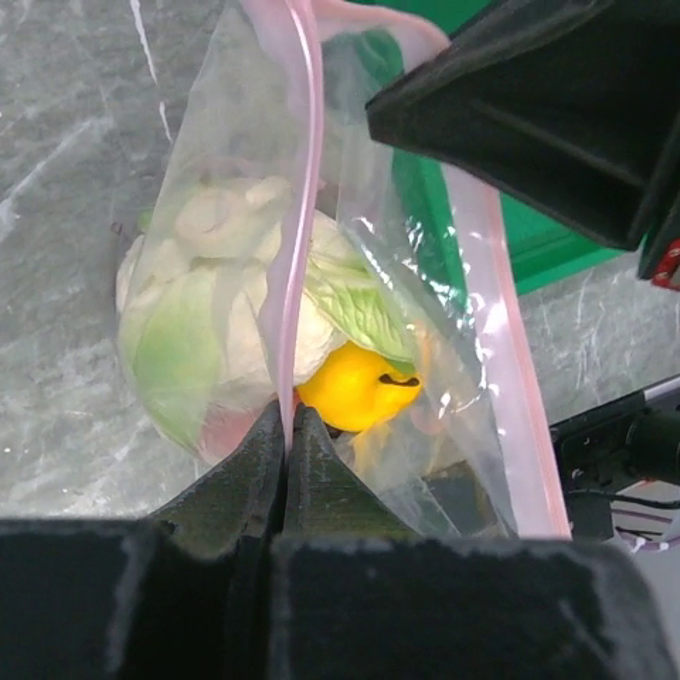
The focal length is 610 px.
Query: In 3D, how far are the fingertips from the bag at pixel [364, 332]?
Result: 127 millimeters
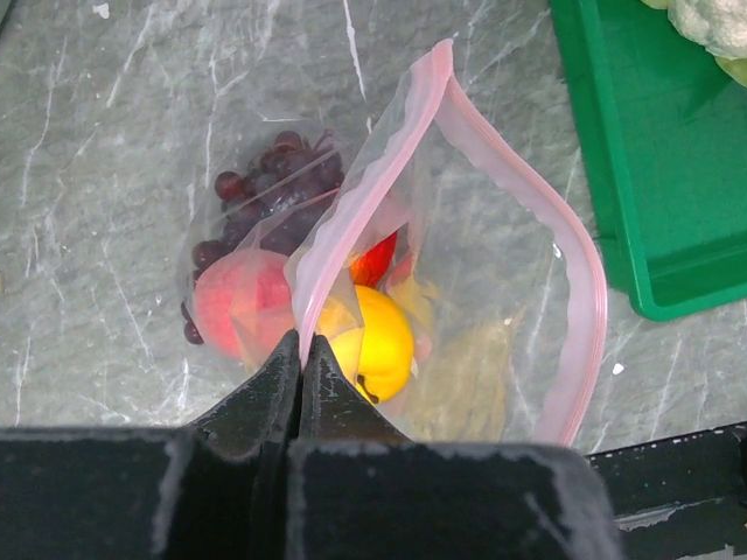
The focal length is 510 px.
Query: In 3D, how far are the fingertips from the bag at pixel [486, 296]?
Result: 299 millimeters
